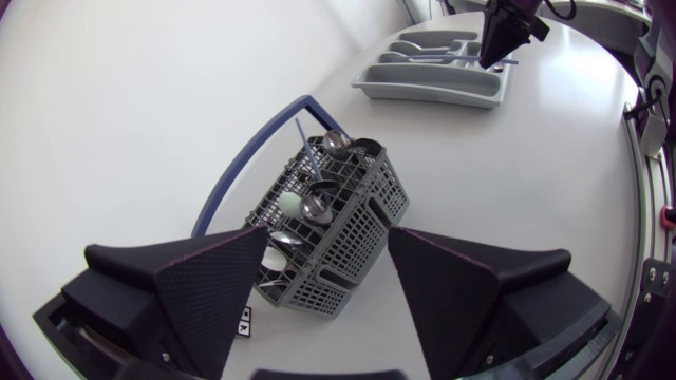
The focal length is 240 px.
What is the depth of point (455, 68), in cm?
40.6
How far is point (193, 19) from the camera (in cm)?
49.1
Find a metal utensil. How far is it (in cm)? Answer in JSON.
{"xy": [315, 211], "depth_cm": 23.3}
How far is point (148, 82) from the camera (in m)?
0.46
